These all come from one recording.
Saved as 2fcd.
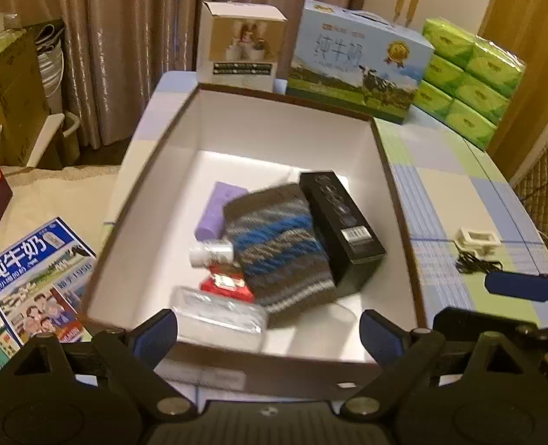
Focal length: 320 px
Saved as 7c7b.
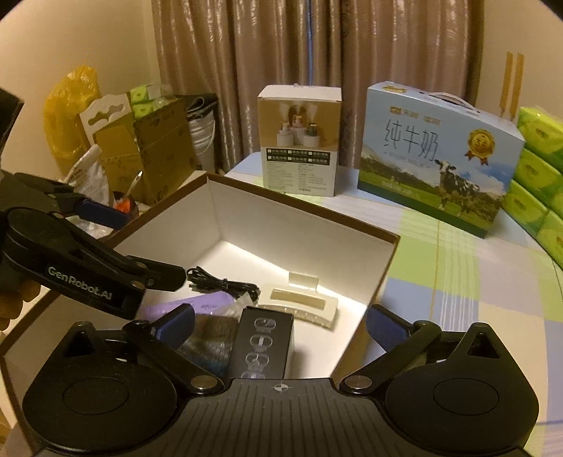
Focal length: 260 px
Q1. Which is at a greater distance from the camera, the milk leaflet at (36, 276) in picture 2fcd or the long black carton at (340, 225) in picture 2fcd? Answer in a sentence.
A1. The milk leaflet is further away.

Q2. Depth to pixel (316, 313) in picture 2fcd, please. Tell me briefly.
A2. Somewhere near 31.7 cm.

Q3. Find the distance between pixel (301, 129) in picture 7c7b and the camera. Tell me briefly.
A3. 39.2 cm.

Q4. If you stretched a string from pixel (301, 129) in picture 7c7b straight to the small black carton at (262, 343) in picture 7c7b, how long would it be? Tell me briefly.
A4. Approximately 33.0 cm.

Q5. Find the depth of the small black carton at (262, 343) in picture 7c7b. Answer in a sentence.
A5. It's roughly 19.2 cm from the lens.

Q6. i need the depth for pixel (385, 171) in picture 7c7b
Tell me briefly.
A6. 43.3 cm.

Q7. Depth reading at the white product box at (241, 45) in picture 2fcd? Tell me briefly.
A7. Depth: 49.7 cm.

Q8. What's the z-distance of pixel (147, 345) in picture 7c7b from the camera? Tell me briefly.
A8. Approximately 7.2 cm.

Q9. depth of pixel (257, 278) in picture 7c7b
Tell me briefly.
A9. Depth: 34.0 cm.

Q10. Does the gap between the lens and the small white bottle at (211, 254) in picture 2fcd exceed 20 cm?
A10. Yes.

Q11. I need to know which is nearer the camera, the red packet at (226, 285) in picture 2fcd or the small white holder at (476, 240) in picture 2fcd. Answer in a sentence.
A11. The red packet is closer to the camera.

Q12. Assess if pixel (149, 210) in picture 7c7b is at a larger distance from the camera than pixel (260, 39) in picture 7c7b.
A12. No.

